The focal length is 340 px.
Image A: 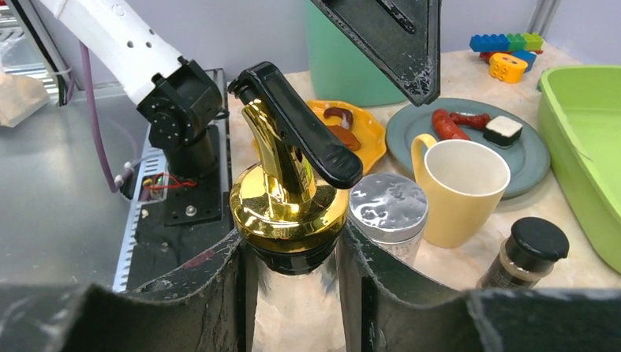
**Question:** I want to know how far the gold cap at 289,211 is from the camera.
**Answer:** 0.10 m

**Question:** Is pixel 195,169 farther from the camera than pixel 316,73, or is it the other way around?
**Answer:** Pixel 316,73

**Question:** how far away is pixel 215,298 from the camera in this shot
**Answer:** 0.07 m

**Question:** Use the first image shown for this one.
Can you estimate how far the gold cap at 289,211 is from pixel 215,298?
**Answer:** 0.04 m

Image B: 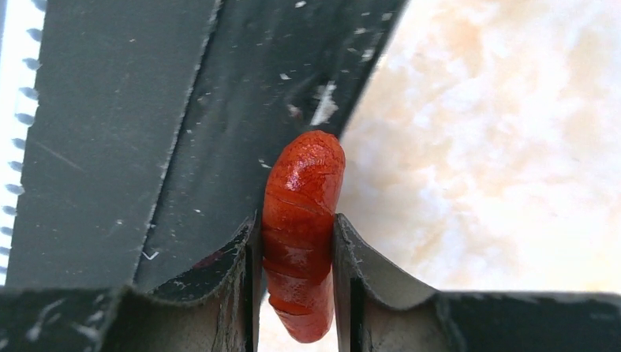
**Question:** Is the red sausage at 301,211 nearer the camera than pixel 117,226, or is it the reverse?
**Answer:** The red sausage at 301,211

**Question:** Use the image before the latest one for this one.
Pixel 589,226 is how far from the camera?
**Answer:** 0.37 m

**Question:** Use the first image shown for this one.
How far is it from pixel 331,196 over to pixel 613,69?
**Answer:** 0.62 m

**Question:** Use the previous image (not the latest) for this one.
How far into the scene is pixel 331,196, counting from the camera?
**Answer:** 0.10 m

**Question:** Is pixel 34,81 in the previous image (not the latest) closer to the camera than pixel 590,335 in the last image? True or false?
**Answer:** False

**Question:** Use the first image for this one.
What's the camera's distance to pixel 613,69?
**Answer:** 0.50 m

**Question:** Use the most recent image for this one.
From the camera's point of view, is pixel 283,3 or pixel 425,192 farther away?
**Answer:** Pixel 425,192

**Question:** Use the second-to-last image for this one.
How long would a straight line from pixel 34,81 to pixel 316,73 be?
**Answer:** 0.51 m

